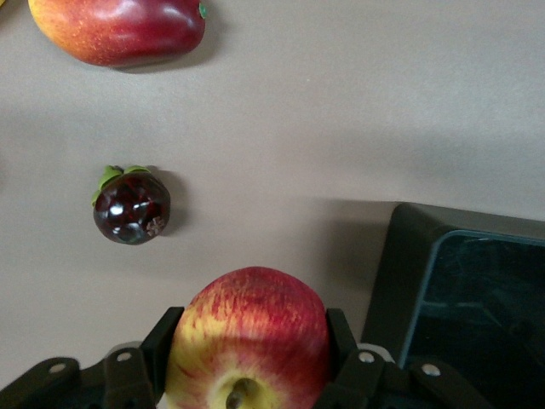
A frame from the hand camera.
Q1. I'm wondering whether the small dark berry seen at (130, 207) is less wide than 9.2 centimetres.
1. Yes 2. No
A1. 1

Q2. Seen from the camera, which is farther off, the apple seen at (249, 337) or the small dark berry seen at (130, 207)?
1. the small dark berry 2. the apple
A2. 1

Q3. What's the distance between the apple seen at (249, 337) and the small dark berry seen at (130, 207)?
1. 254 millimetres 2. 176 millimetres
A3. 2

